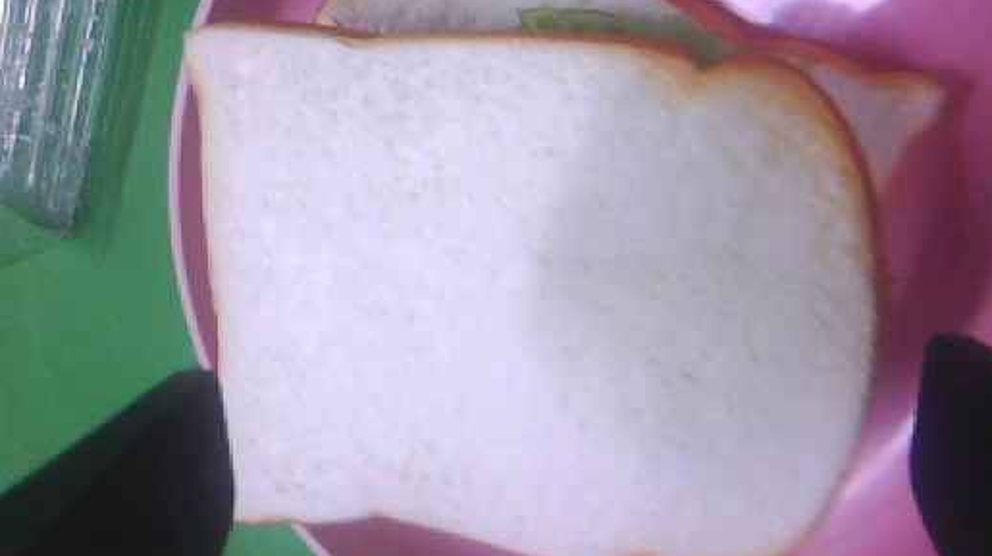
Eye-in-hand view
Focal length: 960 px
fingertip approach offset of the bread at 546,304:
5.4cm
